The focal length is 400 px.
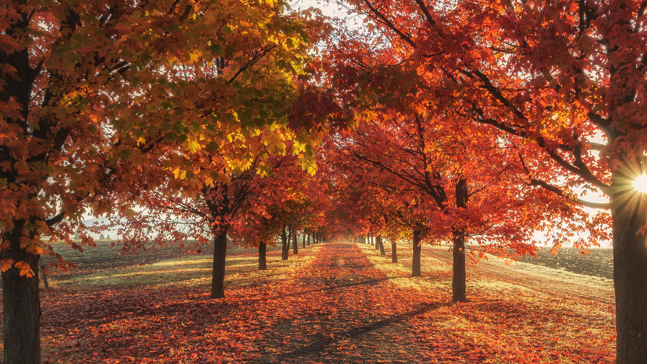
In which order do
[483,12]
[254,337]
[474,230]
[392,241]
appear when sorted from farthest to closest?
1. [392,241]
2. [474,230]
3. [254,337]
4. [483,12]

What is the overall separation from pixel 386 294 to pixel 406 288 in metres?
2.45

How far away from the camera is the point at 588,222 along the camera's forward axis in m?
9.94

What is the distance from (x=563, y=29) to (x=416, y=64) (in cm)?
210

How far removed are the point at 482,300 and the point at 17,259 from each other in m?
15.7

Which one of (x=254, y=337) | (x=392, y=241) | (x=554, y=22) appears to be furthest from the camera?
(x=392, y=241)

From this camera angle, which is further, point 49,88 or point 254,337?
point 254,337

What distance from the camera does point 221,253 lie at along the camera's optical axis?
55.5 feet

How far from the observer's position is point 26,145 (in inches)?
219

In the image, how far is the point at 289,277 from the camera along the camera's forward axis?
918 inches

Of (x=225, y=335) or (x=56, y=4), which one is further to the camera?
(x=225, y=335)

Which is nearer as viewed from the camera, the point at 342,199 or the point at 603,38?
the point at 603,38

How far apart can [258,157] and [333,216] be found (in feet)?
139

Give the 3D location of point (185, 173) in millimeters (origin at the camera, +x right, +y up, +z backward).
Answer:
(-2065, 120, -6034)

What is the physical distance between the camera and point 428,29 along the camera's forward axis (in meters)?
6.45

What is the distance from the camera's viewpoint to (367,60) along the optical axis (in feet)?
26.0

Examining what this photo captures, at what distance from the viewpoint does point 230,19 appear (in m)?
5.71

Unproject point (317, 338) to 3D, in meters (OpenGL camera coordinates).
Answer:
(-0.13, -4.07, -10.25)

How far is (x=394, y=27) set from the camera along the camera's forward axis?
7.35 metres

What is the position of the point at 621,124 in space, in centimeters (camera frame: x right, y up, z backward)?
(407, 78, -522)

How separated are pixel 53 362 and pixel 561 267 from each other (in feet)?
196

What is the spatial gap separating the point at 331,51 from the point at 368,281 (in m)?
15.5

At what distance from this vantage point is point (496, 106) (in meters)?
6.89
